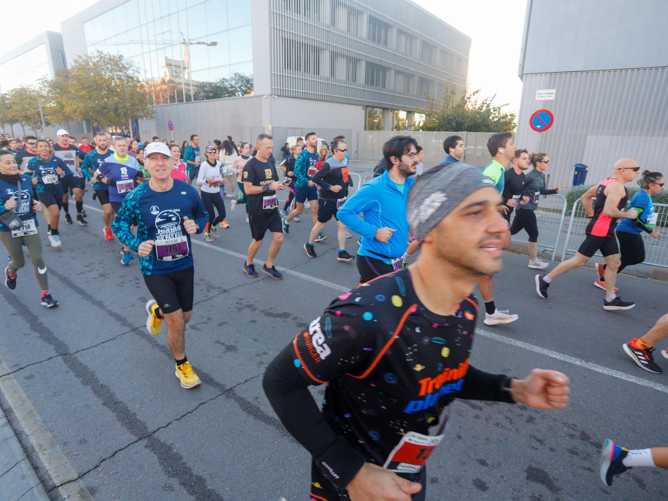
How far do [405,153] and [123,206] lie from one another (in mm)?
2581

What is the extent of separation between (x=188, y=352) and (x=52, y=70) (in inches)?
2545

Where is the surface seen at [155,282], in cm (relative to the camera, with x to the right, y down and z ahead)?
(-157, 28, 338)

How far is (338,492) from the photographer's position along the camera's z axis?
1.33 m

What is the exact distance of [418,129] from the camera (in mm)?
35589

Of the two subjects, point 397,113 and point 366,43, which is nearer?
point 366,43

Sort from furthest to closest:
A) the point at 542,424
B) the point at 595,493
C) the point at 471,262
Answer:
the point at 542,424
the point at 595,493
the point at 471,262

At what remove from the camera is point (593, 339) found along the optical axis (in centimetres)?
443

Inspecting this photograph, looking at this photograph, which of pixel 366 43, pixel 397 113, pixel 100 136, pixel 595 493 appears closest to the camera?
pixel 595 493

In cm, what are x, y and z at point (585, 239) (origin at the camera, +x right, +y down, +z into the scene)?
(338, -15, 522)

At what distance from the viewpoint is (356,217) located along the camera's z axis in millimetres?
3541

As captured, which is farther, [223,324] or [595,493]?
[223,324]

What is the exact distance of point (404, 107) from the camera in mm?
44873

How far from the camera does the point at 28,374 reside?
12.0ft

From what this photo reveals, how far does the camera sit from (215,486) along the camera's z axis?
8.16ft

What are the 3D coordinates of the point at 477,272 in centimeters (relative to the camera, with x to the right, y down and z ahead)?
(43, 7, 116)

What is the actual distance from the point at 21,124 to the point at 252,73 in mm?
37902

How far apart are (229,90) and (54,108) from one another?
17.7 m

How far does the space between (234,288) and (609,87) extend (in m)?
16.4

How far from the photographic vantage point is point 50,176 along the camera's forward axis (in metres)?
7.51

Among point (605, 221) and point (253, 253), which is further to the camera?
point (253, 253)

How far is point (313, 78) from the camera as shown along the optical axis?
1278 inches

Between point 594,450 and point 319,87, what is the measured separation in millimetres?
34216
